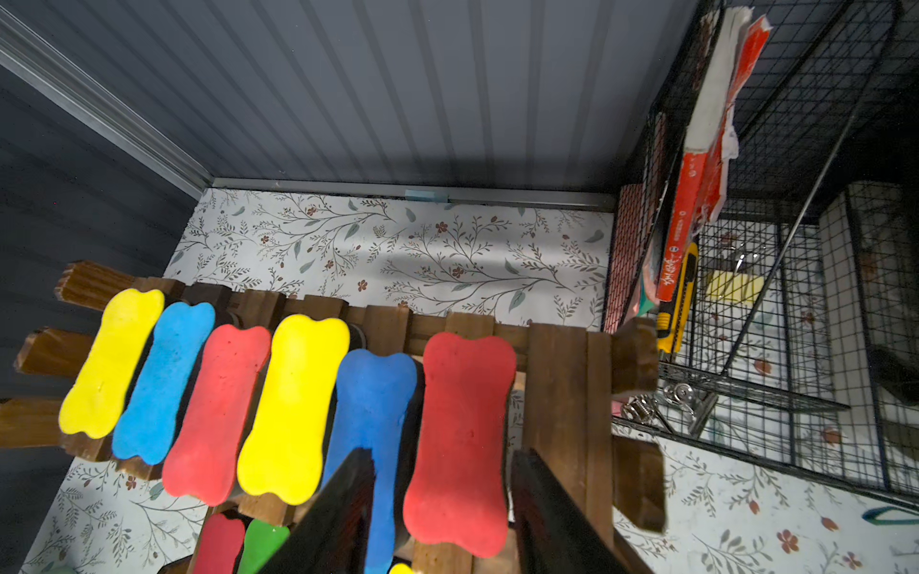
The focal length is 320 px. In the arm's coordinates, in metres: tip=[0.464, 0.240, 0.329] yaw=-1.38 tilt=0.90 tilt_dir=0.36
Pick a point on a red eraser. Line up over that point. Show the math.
Red eraser: pixel (454, 509)
Spot straight below the gripper: (461, 459)
Offset right in the picture ≈ -0.003 m
Offset up in the picture ≈ -0.014 m
Picture right, in the arm's axes = (cos(yaw), sin(yaw)) = (cos(-1.38), sin(-1.38)) = (0.190, -0.982)
Picture up, in the arm's axes = (-sin(yaw), cos(yaw)) = (0.982, 0.190)
Move = offset right × picture right + offset up × picture up = -0.003 × (0.190, -0.982) + (-0.014) × (0.982, 0.190) = (-0.014, 0.000) m
New position = tip + move = (0.464, 0.240) + (-0.014, 0.000) = (0.450, 0.240) m
Length of the move = √((-0.014)² + 0.000²) = 0.014 m
Lined up before the move (within 0.02 m)? 0.014 < 0.02, so yes
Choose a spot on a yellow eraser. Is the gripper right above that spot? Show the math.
Yellow eraser: pixel (94, 403)
Spot straight below the gripper: (461, 459)
Offset right in the picture ≈ -0.188 m
Offset up in the picture ≈ 0.020 m
Picture right, in the arm's axes = (cos(yaw), sin(yaw)) = (cos(-1.38), sin(-1.38)) = (0.190, -0.982)
Picture up, in the arm's axes = (-sin(yaw), cos(yaw)) = (0.982, 0.190)
Move = offset right × picture right + offset up × picture up = -0.188 × (0.190, -0.982) + 0.020 × (0.982, 0.190) = (-0.016, 0.188) m
New position = tip + move = (0.464, 0.240) + (-0.016, 0.188) = (0.448, 0.428) m
Length of the move = √((-0.016)² + 0.188²) = 0.189 m
Lined up (within 0.02 m)? 0.189 ≥ 0.02, so no
